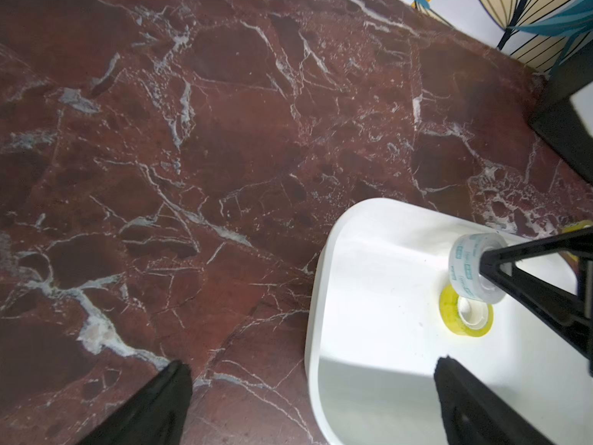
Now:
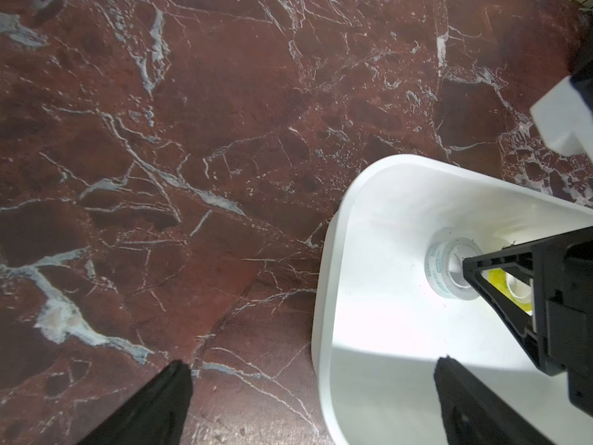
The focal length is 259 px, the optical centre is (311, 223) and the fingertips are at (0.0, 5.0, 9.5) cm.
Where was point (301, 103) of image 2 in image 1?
[300, 154]
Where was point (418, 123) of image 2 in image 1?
[397, 169]
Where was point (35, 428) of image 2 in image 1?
[72, 427]
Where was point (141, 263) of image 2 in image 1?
[166, 287]
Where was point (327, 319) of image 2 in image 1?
[316, 331]
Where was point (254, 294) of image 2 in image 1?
[259, 314]
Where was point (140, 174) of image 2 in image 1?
[168, 213]
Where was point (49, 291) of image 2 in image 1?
[90, 309]
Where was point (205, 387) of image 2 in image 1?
[215, 395]
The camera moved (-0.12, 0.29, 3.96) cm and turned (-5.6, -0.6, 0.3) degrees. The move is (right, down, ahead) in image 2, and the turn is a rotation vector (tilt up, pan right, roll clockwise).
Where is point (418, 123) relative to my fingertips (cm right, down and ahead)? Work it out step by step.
Match in image 1: (397, 169)
Lens distortion: small, but non-square pixels can throw off triangulation
Depth ≈ 24.5 cm
Right of the camera ≈ 10.1 cm
Down from the camera ≈ -8.9 cm
From the fingertips = (right, down, depth) − fingertips = (10.1, -8.9, 24.5) − (0.0, 5.0, 9.5) = (10.1, -13.9, 15.0) cm
Between the fingers? no
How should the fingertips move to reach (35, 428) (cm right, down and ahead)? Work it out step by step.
Match in image 1: (72, 427)
Lens distortion: small
With the camera's turn undone = (72, 427) rotated by (5.6, 0.6, -0.3) degrees = (94, 388)
Parallax in x = 94 − 35 = 59 px
Pixels from centre = 94 − 311 = -217 px
Depth = (focal length × move right − pixels from centre × move ahead) ÷ parallax = (259 × (-0.12) − (-217) × 3.96) ÷ 59 = (-31.08 − (-859.32)) ÷ 59 = 828.24 ÷ 59 = 14.0 cm
Right of the camera ≈ -15.0 cm
Down from the camera ≈ 10.4 cm
From the fingertips = (right, down, depth) − fingertips = (-15.0, 10.4, 14.0) − (0.0, 5.0, 9.5) = (-15.0, 5.4, 4.5) cm
Between the fingers? no
